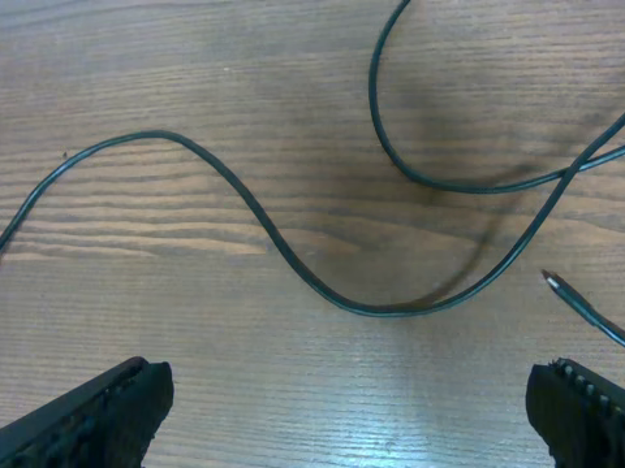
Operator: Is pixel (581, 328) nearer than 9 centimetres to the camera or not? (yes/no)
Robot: No.
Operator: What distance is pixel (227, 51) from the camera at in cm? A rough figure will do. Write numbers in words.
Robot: Thirty-one centimetres.
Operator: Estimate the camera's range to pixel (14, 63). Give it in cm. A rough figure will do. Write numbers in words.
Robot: Thirty-six centimetres.
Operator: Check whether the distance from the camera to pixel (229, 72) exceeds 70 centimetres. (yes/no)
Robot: No.
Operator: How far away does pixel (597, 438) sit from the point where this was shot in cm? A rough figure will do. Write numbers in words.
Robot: Eight centimetres.
